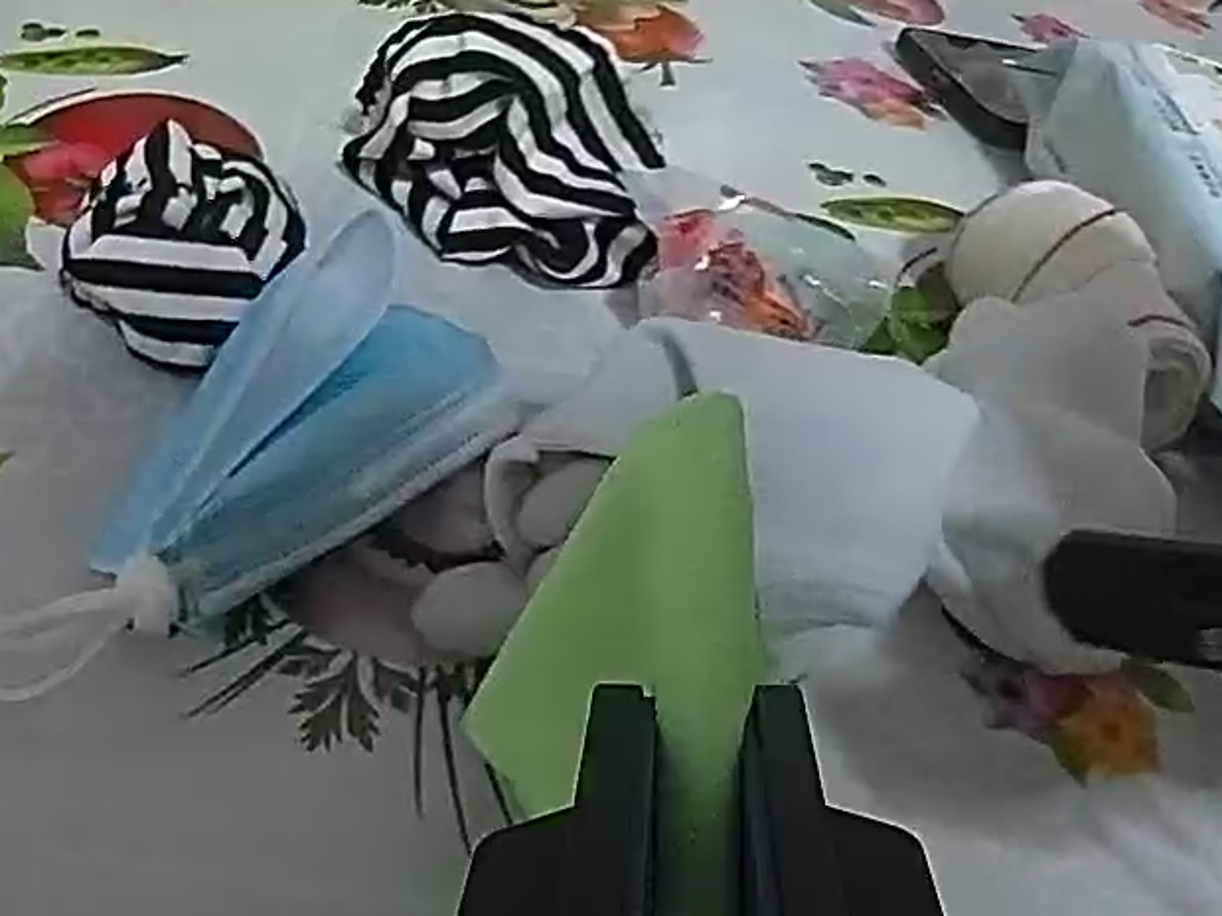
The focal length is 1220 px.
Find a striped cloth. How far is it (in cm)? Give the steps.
Position in the image: (496, 127)
Edge pixels: (361, 119), (630, 169)
Apparent size = sqrt((630 - 361)^2 + (169 - 119)^2) = 274 px
Physical size ≈ 6.5 cm
Distance = focal length * physical size / apparent size = 1220 * 6.5 / 274 = 28.9 cm
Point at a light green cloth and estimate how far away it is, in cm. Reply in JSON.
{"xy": [650, 583], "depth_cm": 12.5}
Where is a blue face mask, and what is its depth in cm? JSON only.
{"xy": [332, 403], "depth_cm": 20.0}
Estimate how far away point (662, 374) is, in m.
0.188
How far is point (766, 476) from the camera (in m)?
0.183
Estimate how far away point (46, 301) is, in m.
0.236
